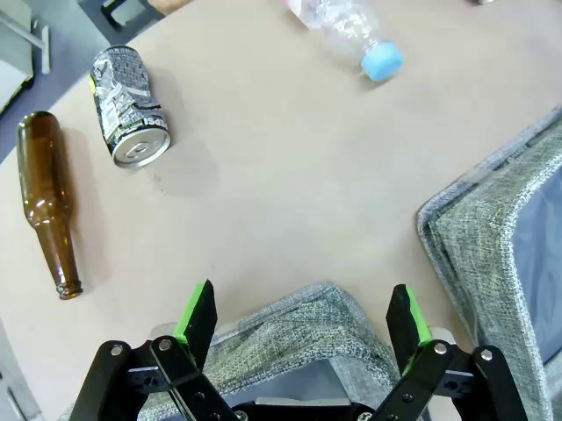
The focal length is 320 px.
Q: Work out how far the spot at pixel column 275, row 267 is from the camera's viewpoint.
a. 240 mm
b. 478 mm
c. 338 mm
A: a
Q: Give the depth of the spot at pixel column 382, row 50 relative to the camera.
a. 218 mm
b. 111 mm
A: a
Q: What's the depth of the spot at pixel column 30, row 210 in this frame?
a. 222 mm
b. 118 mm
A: a
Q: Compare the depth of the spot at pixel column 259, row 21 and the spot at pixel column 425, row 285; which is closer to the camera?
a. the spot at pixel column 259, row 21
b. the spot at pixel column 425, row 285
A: b
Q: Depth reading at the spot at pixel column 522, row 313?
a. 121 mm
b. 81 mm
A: a
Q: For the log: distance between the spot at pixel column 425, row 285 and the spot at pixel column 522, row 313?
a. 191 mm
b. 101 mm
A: b
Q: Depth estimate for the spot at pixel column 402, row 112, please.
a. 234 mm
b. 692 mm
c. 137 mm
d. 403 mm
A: a
